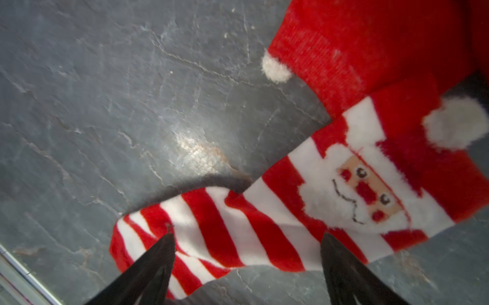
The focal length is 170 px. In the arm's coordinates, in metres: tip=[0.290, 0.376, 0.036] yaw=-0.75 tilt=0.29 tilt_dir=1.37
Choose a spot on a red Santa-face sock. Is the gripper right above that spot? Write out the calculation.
Red Santa-face sock: pixel (377, 182)
Where the gripper would land: (248, 236)
Gap right in the picture: about 0.066 m
Gap up in the picture: about 0.037 m
Picture right, in the arm's axes = (cos(yaw), sin(yaw)) = (cos(-0.75), sin(-0.75)) = (0.732, -0.682)
Picture up, in the arm's axes = (-sin(yaw), cos(yaw)) = (0.682, 0.732)
Move = gap right * picture right + gap up * picture up = 0.066 * (0.732, -0.682) + 0.037 * (0.682, 0.732) = (0.074, -0.018) m
New position = tip + move = (0.290, 0.376) + (0.074, -0.018) = (0.364, 0.358) m
Length of the move = sqrt(0.074^2 + (-0.018)^2) = 0.076 m
Lined up (within 0.02 m)? 0.076 >= 0.02, so no
